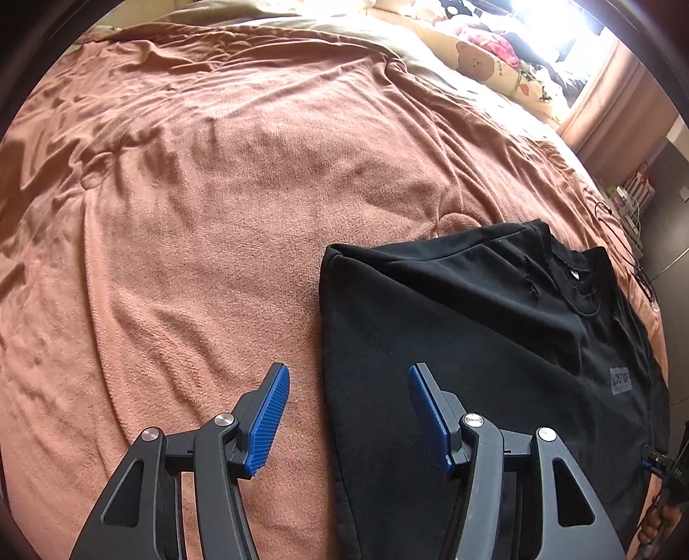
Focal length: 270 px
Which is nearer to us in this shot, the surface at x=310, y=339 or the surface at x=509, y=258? the surface at x=310, y=339
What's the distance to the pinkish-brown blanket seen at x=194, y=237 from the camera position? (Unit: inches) 6.5 inches
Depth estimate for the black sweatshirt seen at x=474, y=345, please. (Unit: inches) 6.5 inches
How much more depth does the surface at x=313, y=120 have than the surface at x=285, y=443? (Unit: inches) 4.3 inches
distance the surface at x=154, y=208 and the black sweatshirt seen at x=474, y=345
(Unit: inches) 10.5 inches
